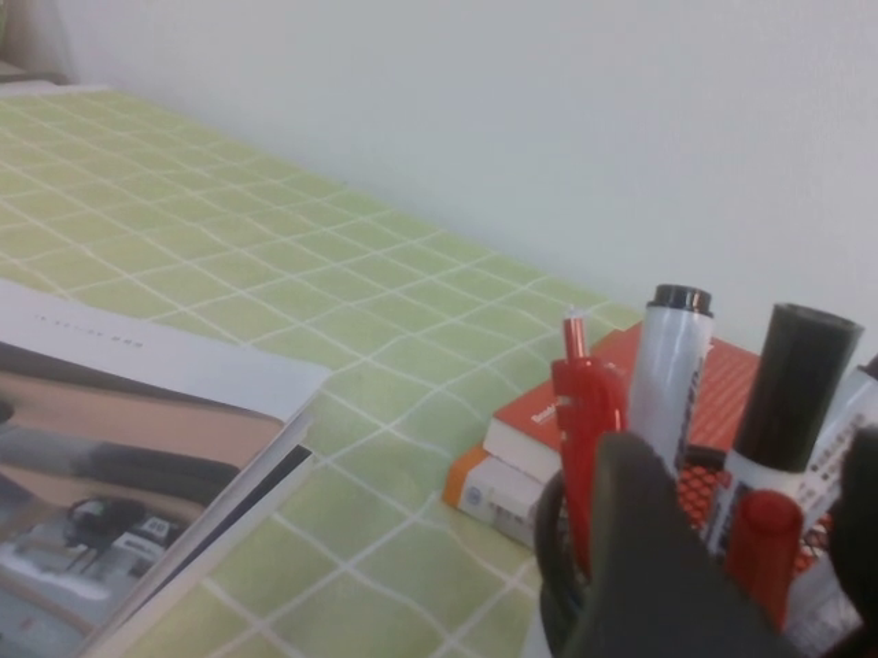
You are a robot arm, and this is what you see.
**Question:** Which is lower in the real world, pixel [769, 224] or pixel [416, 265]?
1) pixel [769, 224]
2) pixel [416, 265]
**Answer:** 2

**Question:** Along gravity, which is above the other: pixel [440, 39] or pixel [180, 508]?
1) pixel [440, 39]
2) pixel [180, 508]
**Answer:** 1

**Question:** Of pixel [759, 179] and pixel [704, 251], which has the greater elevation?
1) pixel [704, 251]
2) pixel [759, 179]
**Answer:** 2

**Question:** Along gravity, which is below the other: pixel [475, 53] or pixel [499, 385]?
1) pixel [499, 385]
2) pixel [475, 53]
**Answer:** 1

